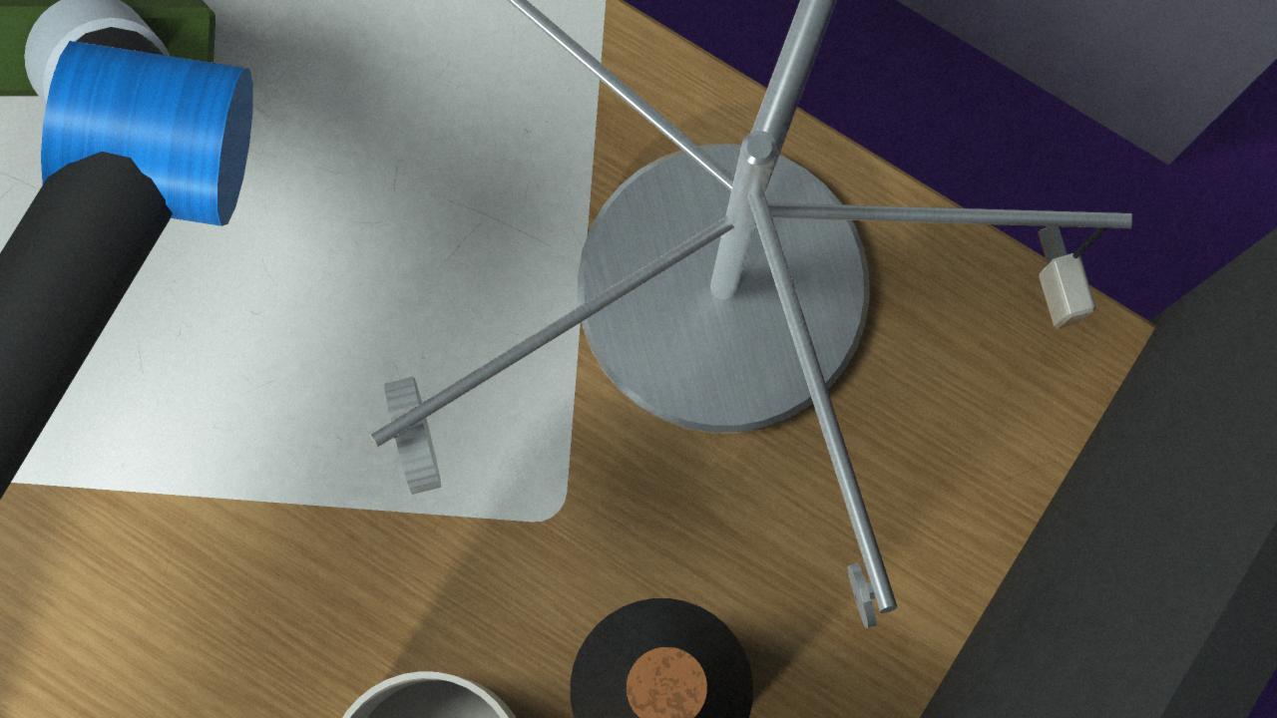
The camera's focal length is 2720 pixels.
Question: For this image, determine the depth of the key seen at column 862, row 595. (Unit: m)
Answer: 1.04

Question: between the cap seen at column 413, row 438 and the point at column 977, row 377 which is further from camera
Answer: point at column 977, row 377

Question: I'd like to know the distance between the cap seen at column 413, row 438 and the plug seen at column 1064, row 281. (Unit: m)
Answer: 0.30

Question: Along the viewing direction, how far away is the point at column 629, row 196 (m)?
Answer: 1.33

Question: How far does the plug seen at column 1064, row 281 lie from the point of view of this shot (m)?
Answer: 1.19

Question: From the camera, how far is the point at column 801, row 404 (m)?
Answer: 1.31

Question: please estimate depth for the point at column 827, row 382
(Unit: m)
Answer: 1.32

